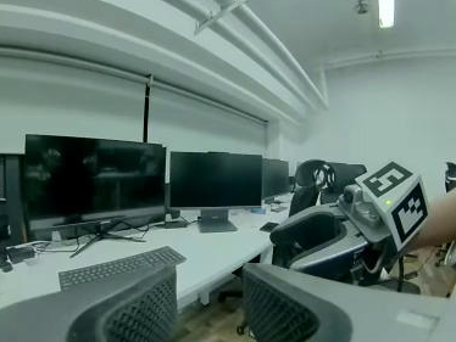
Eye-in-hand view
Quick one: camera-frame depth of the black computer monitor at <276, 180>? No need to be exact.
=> roughly 157 cm
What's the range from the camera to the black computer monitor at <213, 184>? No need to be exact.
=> roughly 103 cm
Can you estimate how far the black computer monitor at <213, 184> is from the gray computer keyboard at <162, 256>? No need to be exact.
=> roughly 50 cm
